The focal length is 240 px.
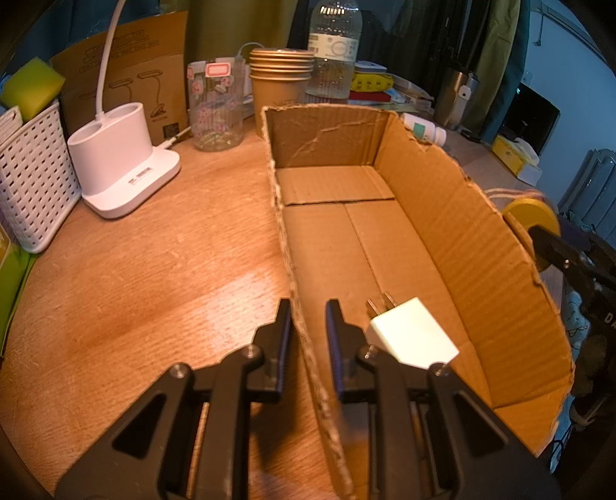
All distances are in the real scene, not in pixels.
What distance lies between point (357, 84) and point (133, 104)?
0.367 meters

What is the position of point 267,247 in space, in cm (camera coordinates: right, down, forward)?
(-2.6, -0.1, 16.0)

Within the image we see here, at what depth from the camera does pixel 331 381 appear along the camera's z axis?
4.35 inches

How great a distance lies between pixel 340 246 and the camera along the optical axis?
0.544ft

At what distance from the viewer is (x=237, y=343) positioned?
0.116m

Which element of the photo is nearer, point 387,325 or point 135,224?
point 387,325

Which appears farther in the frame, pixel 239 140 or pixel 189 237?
pixel 239 140

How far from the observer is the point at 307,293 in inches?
5.56

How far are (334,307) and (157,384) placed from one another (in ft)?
0.278

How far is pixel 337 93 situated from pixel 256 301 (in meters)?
0.266

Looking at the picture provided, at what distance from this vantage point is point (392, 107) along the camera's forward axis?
42.5cm

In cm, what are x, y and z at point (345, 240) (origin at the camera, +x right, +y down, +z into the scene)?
(2.9, -0.6, 17.0)

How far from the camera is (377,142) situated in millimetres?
214

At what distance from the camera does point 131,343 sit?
0.333 ft

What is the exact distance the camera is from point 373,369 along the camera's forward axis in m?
0.070

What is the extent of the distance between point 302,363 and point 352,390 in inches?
2.17

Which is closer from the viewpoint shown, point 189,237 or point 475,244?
point 475,244

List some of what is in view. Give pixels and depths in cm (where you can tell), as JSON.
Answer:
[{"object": "white basket", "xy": [30, 177]}, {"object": "open cardboard box", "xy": [453, 216], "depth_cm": 14.2}, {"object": "white plug adapter", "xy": [412, 335], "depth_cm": 10.3}]
